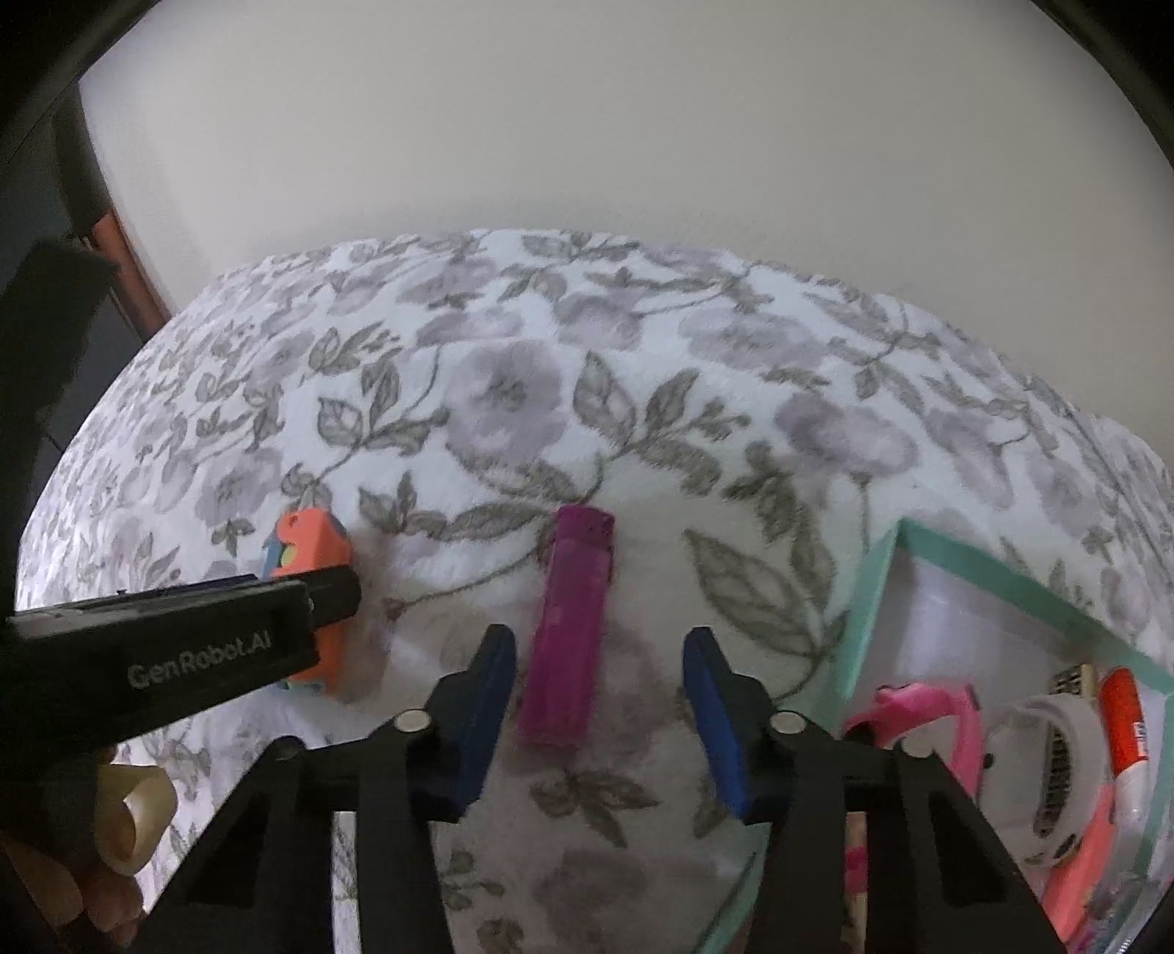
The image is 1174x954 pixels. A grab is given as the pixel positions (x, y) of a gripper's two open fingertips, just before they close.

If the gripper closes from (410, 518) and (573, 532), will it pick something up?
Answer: No

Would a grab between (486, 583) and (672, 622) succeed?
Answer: Yes

